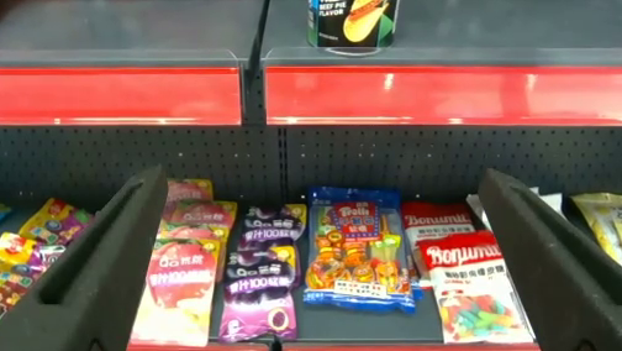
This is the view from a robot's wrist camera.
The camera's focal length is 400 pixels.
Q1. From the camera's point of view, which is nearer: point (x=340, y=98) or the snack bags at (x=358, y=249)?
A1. point (x=340, y=98)

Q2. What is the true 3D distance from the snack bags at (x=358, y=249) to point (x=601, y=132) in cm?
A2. 46.1

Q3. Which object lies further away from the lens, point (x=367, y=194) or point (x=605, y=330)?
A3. point (x=367, y=194)

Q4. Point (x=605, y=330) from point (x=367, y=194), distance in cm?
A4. 64.2

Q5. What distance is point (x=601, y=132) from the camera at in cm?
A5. 69.8

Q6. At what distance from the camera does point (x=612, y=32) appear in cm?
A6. 32.2

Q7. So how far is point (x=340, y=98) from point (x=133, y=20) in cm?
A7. 20.3

